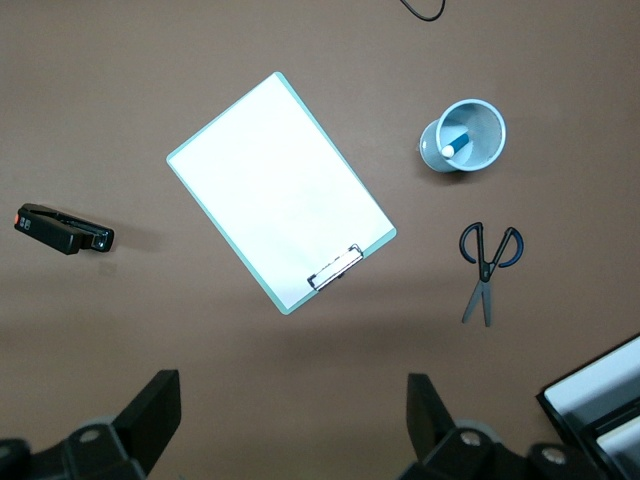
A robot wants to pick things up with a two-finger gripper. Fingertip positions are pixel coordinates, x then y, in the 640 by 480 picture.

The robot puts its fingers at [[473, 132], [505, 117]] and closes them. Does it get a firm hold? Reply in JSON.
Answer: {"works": true}

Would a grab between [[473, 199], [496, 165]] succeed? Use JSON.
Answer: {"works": false, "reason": "slips"}

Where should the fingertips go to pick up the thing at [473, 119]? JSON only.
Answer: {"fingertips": [[440, 178], [459, 141]]}

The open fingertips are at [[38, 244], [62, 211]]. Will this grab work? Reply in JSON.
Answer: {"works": true}

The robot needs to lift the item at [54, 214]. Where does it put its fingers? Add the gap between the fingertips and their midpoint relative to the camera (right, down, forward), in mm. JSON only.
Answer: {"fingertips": [[44, 253], [59, 205]], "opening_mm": 74, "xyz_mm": [-396, -18, 561]}

